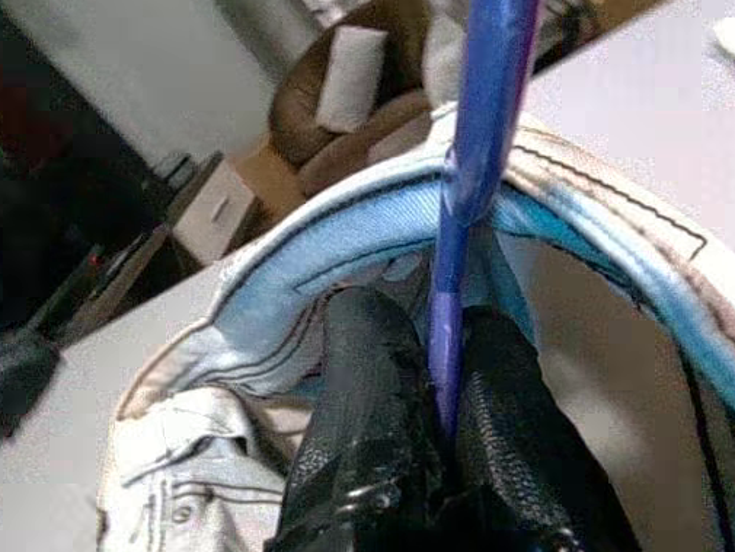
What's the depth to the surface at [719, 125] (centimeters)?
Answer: 39.0
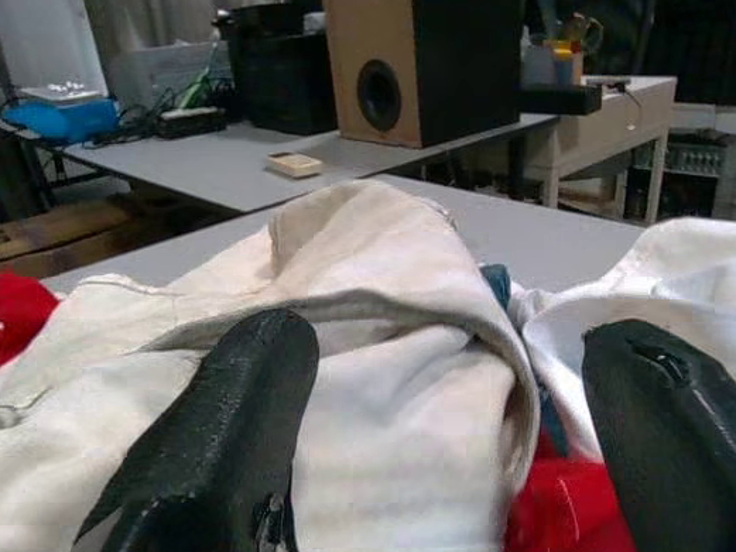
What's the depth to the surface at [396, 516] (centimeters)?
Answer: 10.8
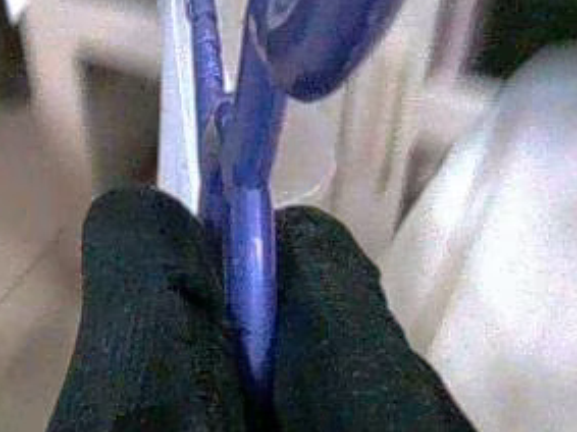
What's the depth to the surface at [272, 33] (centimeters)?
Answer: 6.3
